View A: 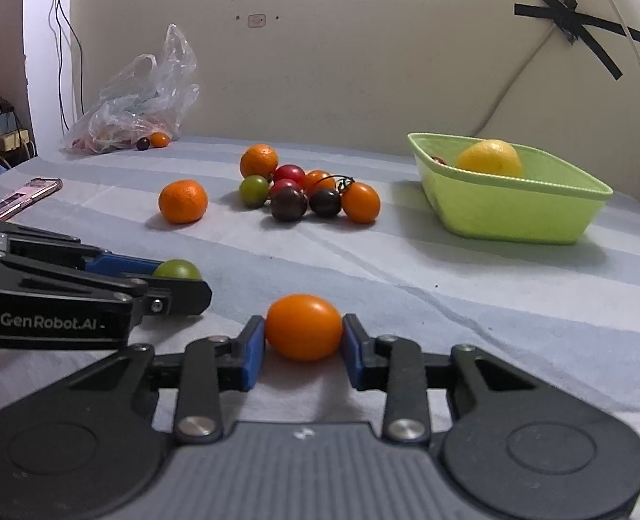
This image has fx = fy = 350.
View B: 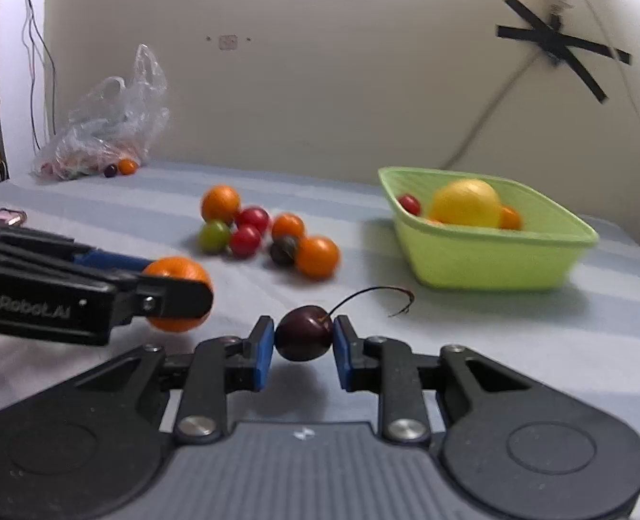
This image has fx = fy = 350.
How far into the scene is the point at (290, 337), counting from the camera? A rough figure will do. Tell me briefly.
Roughly 130 mm from the viewpoint.
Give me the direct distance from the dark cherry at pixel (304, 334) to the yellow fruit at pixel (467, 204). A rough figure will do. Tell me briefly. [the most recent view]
About 190 mm.
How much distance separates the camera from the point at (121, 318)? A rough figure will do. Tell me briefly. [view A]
103 mm, roughly.
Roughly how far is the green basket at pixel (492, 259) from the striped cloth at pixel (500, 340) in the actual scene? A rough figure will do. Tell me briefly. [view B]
Somewhere around 54 mm.
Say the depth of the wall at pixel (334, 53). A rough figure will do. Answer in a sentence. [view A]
That's 483 mm.
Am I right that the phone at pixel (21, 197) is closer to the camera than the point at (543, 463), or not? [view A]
Nope.
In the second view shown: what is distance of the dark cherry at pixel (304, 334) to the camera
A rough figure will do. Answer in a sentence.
The dark cherry at pixel (304, 334) sits about 129 mm away.
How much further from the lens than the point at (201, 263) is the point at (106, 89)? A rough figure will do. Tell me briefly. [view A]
By about 312 mm.
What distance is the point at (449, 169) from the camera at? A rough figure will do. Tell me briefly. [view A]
220 mm, roughly.
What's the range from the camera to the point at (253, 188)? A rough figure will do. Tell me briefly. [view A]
Somewhere near 290 mm.
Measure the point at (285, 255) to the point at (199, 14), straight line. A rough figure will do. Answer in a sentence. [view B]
It's about 488 mm.
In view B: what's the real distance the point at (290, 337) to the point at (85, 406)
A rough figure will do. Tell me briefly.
Straight line: 83 mm.
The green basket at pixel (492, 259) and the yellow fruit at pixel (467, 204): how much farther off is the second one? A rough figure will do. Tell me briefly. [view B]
42 mm behind.
